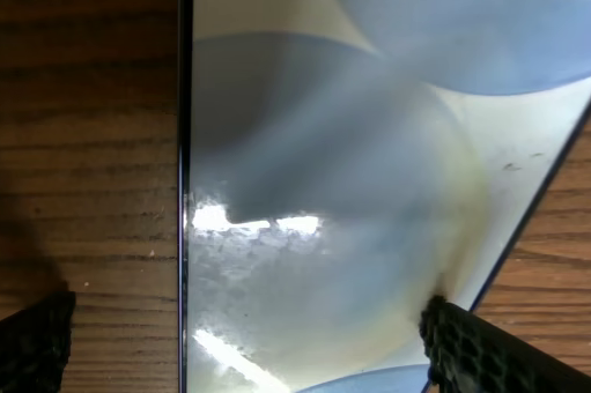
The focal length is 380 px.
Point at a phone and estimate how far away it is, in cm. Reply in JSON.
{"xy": [388, 94], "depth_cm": 7.3}
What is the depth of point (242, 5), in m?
0.06
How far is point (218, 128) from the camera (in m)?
0.07
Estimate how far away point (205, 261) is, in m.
0.09
